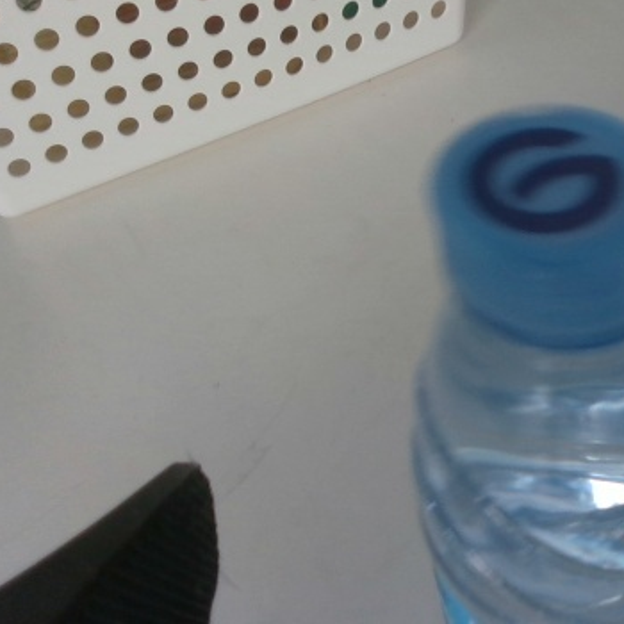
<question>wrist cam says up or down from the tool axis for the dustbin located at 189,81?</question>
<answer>up</answer>
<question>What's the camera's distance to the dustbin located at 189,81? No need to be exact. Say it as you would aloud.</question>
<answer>thirty-four centimetres</answer>
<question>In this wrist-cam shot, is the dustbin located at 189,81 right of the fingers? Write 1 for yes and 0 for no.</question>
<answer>0</answer>
